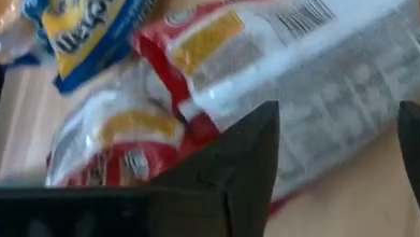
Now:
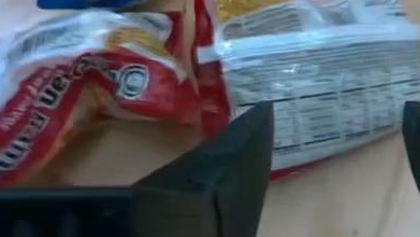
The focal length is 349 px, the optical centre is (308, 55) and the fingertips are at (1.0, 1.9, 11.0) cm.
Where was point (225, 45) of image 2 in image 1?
[201, 97]
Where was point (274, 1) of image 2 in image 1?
[226, 35]
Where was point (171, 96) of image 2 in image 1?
[172, 164]
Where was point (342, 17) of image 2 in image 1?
[310, 12]
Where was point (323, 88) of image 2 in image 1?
[306, 111]
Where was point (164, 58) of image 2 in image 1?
[153, 133]
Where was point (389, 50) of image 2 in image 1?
[369, 37]
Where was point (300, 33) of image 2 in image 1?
[262, 63]
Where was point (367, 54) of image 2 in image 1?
[343, 56]
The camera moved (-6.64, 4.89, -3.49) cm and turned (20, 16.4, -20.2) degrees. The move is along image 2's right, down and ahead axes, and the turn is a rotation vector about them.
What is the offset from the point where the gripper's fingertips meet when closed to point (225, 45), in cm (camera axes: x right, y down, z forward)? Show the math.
In image 1: (201, 97)
Lens distortion: small
With the camera's turn undone = (201, 97) rotated by (-20, -16.4, 20.2) degrees = (25, 174)
Disparity in x = 25 - 225 = -200 px
Pixels from centre = 25 - 308 = -283 px
Depth = (focal length * move right - pixels from centre * move ahead) / disparity = (349 * (-6.64) - (-283) * (-3.49)) / (-200) = (-2317.36 - 987.67) / (-200) = -3305.03 / (-200) = 16.5 cm
Right of the camera = (x - centre x) * depth / focal length = (225 - 308) * 16.5 / 349 = -3.9 cm
Down from the camera = (y - centre y) * depth / focal length = (45 - 55) * 16.5 / 349 = -0.5 cm
Offset = (right, down, depth) - fingertips = (-3.9, -0.5, 16.5) - (1.0, 1.9, 11.0) = (-4.9, -2.4, 5.5) cm
Would closing now pinch that exact spot? no
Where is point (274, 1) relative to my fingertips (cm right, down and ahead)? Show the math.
In image 1: (226, 35)
Lens distortion: small
With the camera's turn undone = (226, 35) rotated by (-20, -16.4, 20.2) degrees = (98, 111)
Disparity in x = 98 - 274 = -176 px
Pixels from centre = 98 - 308 = -210 px
Depth = (focal length * move right - pixels from centre * move ahead) / disparity = (349 * (-6.64) - (-210) * (-3.49)) / (-176) = (-2317.36 - 732.9) / (-176) = -3050.26 / (-176) = 17.3 cm
Right of the camera = (x - centre x) * depth / focal length = (274 - 308) * 17.3 / 349 = -1.7 cm
Down from the camera = (y - centre y) * depth / focal length = (1 - 55) * 17.3 / 349 = -2.7 cm
Offset = (right, down, depth) - fingertips = (-1.7, -2.7, 17.3) - (1.0, 1.9, 11.0) = (-2.7, -4.6, 6.3) cm
Would closing now pinch that exact spot? no
